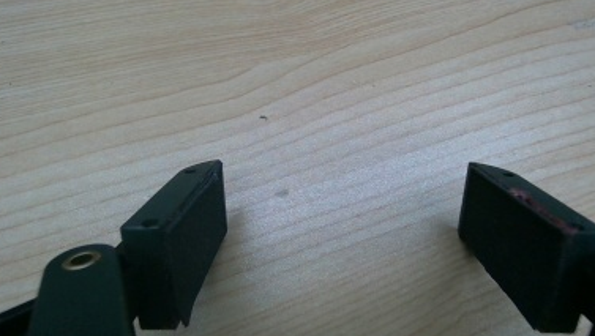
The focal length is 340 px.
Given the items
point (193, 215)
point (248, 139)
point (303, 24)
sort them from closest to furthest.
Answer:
point (193, 215), point (248, 139), point (303, 24)

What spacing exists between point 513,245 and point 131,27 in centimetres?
16.4

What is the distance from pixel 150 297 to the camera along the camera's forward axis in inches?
2.56

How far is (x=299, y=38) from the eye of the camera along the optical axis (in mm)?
147

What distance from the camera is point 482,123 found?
12.5 centimetres

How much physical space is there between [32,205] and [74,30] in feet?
0.269

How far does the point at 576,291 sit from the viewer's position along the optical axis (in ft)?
0.191

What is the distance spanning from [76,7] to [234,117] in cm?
10.0

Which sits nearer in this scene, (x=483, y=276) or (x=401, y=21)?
(x=483, y=276)

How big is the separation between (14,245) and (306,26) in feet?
0.436

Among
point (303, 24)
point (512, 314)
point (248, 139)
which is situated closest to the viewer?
point (512, 314)

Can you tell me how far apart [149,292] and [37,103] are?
11.1 centimetres

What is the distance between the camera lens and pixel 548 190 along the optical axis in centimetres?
11.3

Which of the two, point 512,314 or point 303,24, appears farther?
point 303,24

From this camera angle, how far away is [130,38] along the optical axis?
149mm

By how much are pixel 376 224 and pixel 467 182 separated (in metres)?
0.034

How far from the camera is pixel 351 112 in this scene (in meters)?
0.129

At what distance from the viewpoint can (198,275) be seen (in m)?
0.075

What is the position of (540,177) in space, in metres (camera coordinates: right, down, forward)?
(0.084, 0.003, 0.115)

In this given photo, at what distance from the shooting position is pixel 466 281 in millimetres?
101

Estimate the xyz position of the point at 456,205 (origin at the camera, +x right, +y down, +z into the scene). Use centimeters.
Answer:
(5.3, 1.3, 11.1)

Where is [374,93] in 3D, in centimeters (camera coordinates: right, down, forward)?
(3.0, -2.9, 13.3)

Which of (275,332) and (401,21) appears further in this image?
(401,21)
